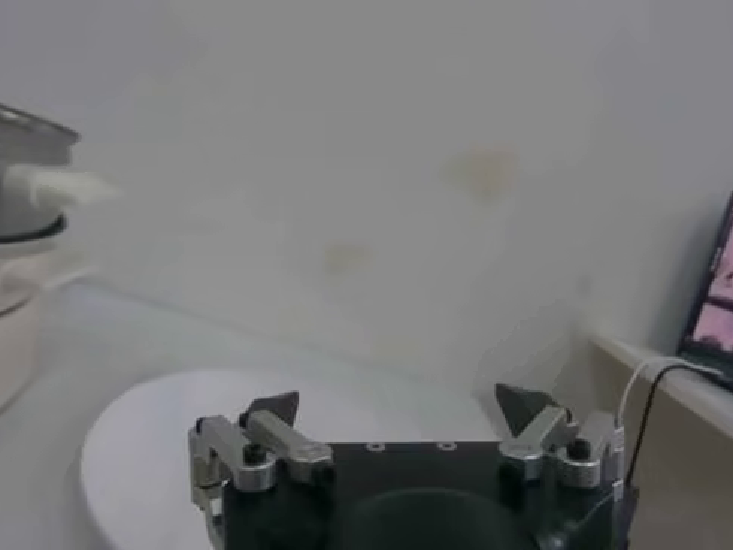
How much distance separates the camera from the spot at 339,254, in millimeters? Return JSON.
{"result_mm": 711}
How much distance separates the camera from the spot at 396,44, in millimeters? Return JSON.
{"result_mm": 664}
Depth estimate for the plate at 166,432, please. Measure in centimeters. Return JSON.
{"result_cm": 40.9}
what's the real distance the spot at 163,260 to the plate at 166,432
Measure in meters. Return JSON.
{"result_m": 0.349}
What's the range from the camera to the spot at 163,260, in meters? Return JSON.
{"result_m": 0.700}
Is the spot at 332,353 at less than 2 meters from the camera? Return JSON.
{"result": true}
